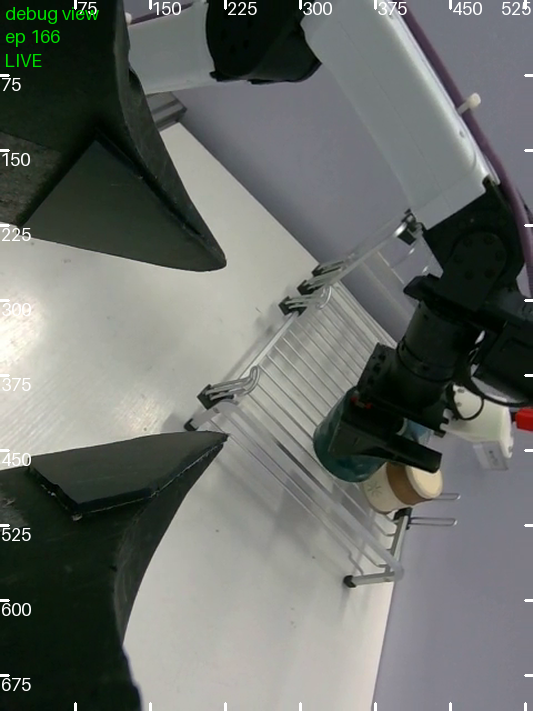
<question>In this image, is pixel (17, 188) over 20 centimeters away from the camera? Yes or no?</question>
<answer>No.</answer>
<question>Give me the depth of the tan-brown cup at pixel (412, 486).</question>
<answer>Roughly 54.0 centimeters from the viewpoint.</answer>
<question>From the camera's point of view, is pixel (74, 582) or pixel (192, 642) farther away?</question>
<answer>I think pixel (192, 642).</answer>
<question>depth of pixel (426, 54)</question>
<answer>29.7 centimeters, roughly.</answer>
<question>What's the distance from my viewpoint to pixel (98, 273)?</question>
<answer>About 53.9 centimeters.</answer>
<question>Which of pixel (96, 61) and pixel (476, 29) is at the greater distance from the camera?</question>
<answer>Looks like pixel (476, 29).</answer>
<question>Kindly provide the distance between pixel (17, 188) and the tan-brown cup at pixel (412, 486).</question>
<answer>It's about 54.2 centimeters.</answer>
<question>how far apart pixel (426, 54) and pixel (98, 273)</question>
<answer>41.3 centimeters or so.</answer>
